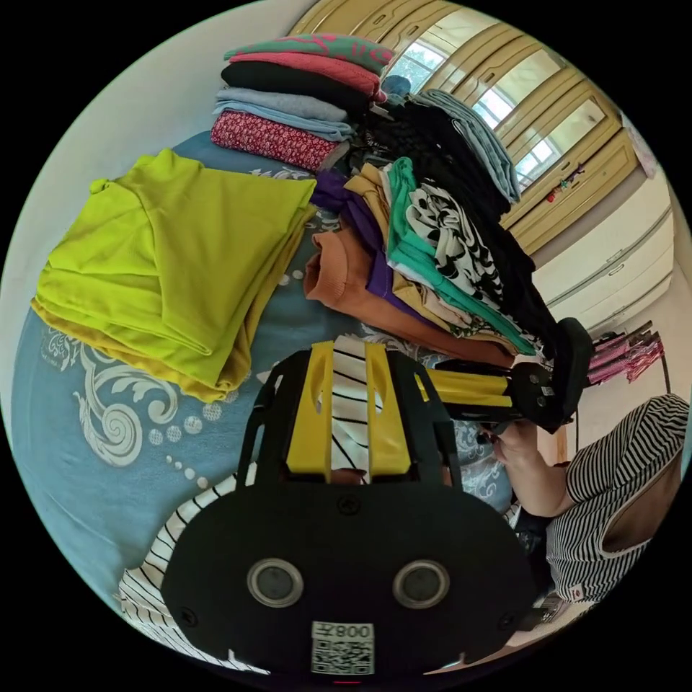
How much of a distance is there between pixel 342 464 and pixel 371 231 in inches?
16.73

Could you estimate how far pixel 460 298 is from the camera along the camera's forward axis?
0.331 metres

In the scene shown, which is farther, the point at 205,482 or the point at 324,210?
the point at 324,210

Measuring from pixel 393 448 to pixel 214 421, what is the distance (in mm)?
285

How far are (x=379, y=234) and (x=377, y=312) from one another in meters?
0.159

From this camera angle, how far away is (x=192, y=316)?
18.6 centimetres

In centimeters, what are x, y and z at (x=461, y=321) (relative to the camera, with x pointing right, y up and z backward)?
(23.1, 6.1, -37.4)

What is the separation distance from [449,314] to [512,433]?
32.6cm

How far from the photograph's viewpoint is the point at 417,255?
304mm

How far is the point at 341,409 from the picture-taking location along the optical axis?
0.327m

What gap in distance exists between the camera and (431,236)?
290 millimetres

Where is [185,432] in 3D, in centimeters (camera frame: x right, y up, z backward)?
(-23.4, -11.5, -22.4)

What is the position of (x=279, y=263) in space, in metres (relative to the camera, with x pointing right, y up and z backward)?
(-0.131, 0.169, -0.355)

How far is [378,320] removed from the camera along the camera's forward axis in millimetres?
369

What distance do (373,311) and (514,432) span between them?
1.416 ft

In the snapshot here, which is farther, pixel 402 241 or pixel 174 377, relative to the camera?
pixel 402 241

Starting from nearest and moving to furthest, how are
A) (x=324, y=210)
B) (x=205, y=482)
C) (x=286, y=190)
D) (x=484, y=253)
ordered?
(x=205, y=482) < (x=484, y=253) < (x=286, y=190) < (x=324, y=210)

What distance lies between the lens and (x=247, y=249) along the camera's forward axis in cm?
26.5

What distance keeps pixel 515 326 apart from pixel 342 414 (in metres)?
0.450

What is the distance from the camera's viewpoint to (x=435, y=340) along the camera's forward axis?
417 millimetres

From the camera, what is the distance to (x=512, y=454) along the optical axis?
14.54 inches

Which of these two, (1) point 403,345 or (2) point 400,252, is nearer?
(2) point 400,252

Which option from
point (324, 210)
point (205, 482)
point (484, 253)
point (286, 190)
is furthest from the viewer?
point (324, 210)
